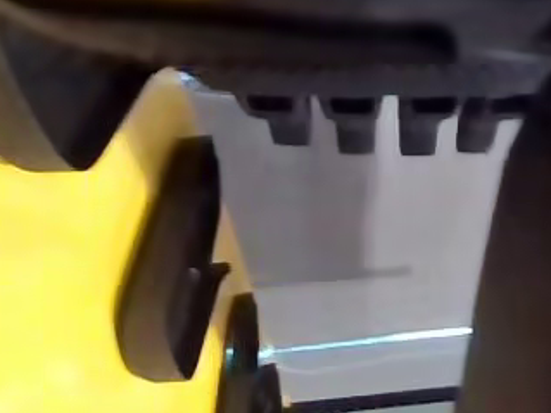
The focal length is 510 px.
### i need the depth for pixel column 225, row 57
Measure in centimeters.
~6.3 cm

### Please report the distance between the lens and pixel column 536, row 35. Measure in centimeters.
~5.0 cm

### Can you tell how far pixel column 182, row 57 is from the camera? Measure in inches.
~2.6 in

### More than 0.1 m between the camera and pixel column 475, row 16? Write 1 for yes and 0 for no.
0

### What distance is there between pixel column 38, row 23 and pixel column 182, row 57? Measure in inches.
~0.6 in

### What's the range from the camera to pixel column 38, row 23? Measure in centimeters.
~6.1 cm

